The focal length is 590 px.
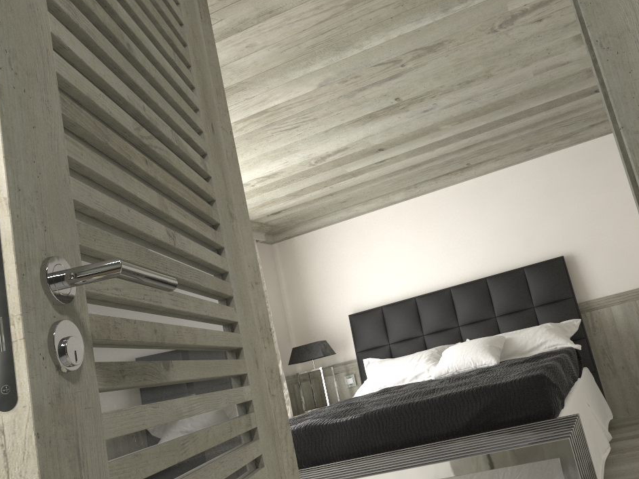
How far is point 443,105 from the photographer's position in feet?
14.5

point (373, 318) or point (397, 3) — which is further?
point (373, 318)

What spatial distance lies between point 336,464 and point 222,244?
2.14m

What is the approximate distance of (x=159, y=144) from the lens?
1.30 metres

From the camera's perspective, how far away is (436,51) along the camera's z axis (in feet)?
11.8

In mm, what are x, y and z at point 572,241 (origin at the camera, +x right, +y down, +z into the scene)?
(2513, 18, 5629)

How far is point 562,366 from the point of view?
12.2 ft

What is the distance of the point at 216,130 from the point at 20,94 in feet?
3.35

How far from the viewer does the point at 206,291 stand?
142cm

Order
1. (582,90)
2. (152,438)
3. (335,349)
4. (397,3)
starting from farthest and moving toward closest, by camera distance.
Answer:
(335,349)
(582,90)
(397,3)
(152,438)

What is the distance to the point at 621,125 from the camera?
1.11 metres

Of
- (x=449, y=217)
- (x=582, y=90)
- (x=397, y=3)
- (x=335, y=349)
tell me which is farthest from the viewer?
(x=335, y=349)

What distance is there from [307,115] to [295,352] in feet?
10.1

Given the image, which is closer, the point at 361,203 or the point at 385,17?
the point at 385,17

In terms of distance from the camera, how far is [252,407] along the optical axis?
1.52m

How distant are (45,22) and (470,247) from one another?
556 cm

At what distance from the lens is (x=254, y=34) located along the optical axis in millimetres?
3131

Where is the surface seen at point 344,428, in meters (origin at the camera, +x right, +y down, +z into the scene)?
(0.15, 1.10, 3.47)

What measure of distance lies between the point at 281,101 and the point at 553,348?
10.1ft

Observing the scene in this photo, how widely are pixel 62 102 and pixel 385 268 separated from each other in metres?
5.75

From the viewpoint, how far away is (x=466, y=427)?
3112mm

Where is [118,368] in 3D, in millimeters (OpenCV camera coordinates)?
(-279, 183, 898)

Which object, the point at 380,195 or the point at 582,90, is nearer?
the point at 582,90
